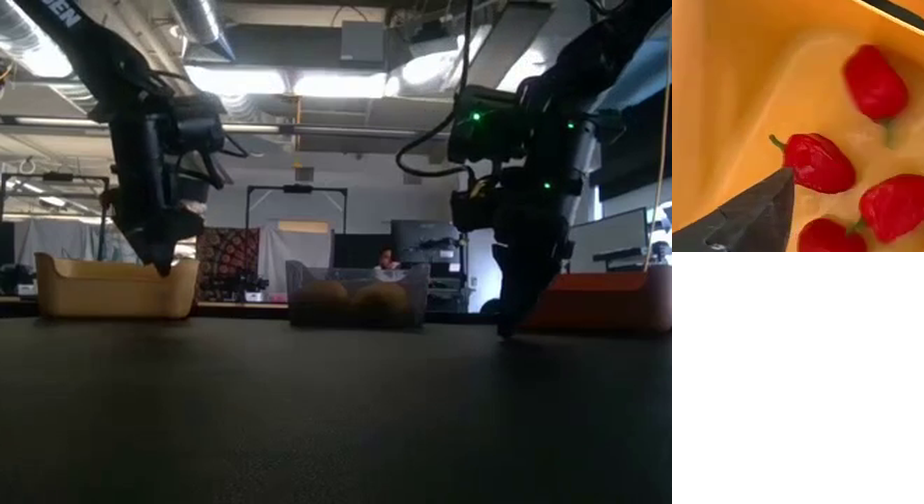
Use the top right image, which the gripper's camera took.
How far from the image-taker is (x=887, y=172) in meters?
0.165

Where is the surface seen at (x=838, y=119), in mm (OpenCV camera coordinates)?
(22, -3, 179)

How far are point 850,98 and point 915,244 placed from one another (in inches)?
3.13

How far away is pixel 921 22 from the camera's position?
0.165 meters

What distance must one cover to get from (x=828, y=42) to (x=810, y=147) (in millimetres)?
57

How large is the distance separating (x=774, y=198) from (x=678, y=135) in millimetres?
103

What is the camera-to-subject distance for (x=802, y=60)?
18.7 cm

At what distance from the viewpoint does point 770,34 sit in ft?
0.570

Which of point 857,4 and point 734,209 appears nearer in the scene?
point 734,209

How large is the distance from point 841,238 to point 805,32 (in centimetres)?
10.6

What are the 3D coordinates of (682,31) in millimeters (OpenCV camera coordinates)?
(-47, -39, 145)

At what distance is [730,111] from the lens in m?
0.192

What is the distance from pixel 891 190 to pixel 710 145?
0.102 m

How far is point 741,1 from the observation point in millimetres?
149

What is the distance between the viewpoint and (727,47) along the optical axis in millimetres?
166

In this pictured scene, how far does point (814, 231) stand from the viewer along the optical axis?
0.540ft

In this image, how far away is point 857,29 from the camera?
15.7cm

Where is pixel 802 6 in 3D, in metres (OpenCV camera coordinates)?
(0.002, -0.054, 0.154)

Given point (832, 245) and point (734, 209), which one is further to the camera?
point (832, 245)

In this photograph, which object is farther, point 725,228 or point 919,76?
point 919,76

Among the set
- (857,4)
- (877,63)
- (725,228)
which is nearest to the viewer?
(725,228)

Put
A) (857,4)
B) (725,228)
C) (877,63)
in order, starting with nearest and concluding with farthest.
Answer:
(725,228) → (857,4) → (877,63)

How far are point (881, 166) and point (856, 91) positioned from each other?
0.040m
